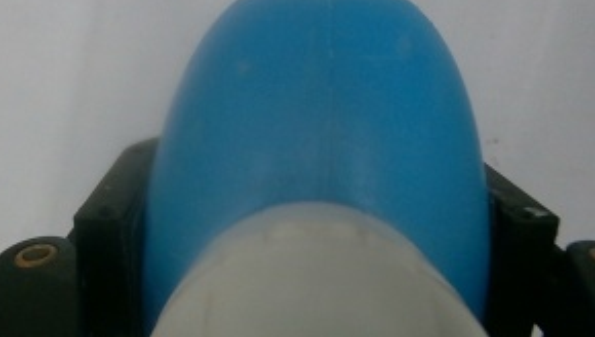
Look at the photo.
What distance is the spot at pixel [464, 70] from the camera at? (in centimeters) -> 28.6 centimeters
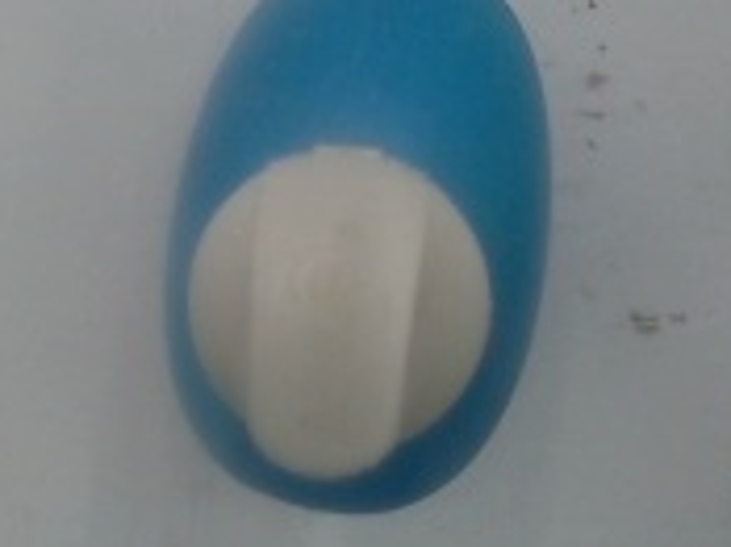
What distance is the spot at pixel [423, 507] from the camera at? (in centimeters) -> 29.2 centimeters
